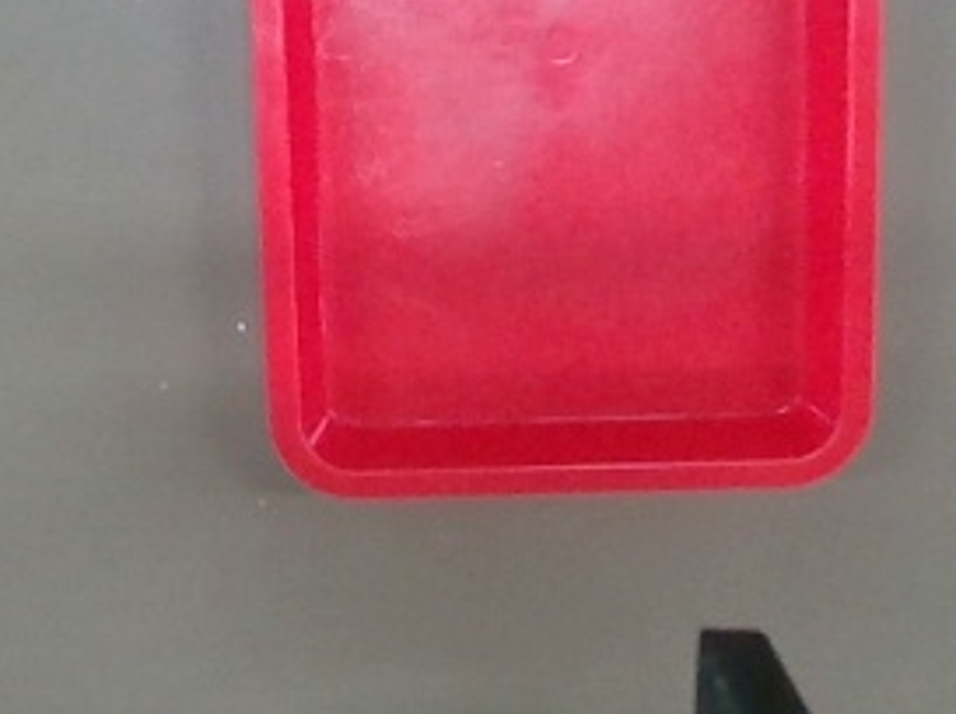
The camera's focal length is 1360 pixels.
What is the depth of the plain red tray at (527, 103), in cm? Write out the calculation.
True size ≈ 26.0 cm
Endpoints: (261, 111), (877, 94)
Size in pixels = √((877 - 261)² + (111 - 94)²) = 616 px
Depth = focal length × true size / size in pixels = 1360 × 26.0 / 616 = 57.4 cm
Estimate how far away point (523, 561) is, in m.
0.631
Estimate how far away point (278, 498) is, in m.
0.628
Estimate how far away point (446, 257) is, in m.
0.609
